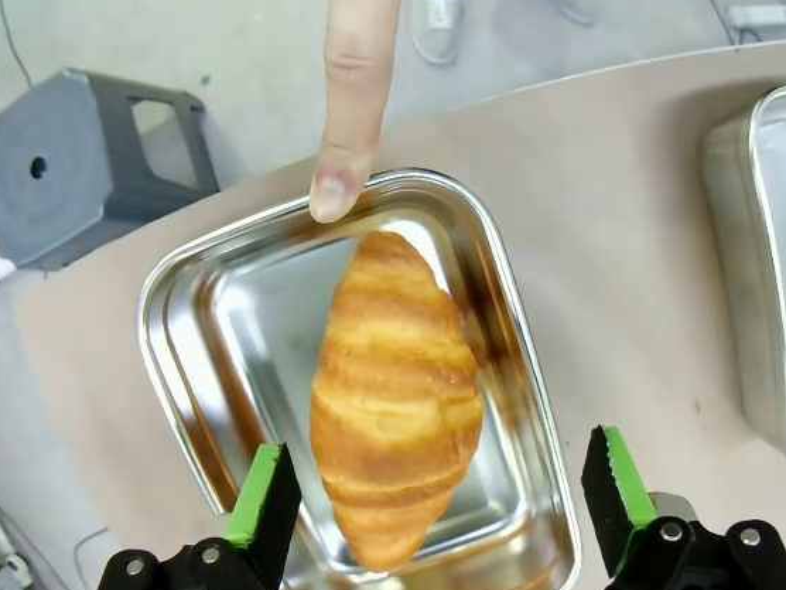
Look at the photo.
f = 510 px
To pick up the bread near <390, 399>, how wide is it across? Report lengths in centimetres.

Close to 6.4 centimetres.

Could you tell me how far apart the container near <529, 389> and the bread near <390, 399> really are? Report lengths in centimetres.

Best guess: 4.8 centimetres.

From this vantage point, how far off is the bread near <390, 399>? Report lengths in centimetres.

That's 17.7 centimetres.

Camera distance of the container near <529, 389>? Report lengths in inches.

The camera is 6.8 inches from the container near <529, 389>.

